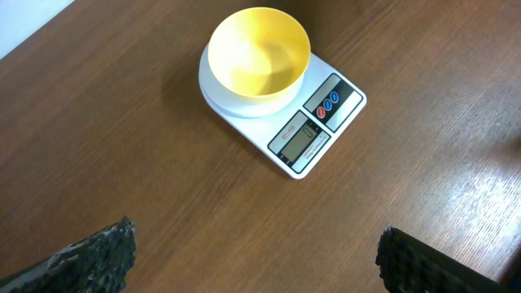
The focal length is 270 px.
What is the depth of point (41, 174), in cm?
36.9
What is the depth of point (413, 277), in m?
0.08
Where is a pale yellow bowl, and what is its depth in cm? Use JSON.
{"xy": [259, 48], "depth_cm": 35.5}
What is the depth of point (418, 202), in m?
0.34
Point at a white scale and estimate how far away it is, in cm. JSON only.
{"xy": [294, 126], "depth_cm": 34.8}
